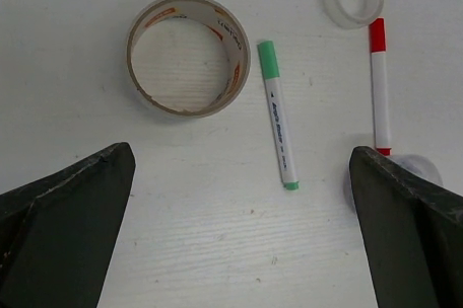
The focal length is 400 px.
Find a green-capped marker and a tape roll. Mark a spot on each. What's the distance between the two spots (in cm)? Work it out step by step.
Green-capped marker: at (278, 120), depth: about 32.5 cm
Tape roll: at (234, 53), depth: about 30.1 cm
Offset across the image: about 6.3 cm
Depth offset = 32.5 - 30.1 = 2.4 cm
Total distance = sqrt(offset across the image^2 + depth offset^2) = sqrt(6.3^2 + 2.4^2) = 6.7 cm
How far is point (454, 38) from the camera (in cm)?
39.0
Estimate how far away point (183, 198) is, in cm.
30.5
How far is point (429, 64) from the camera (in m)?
0.38
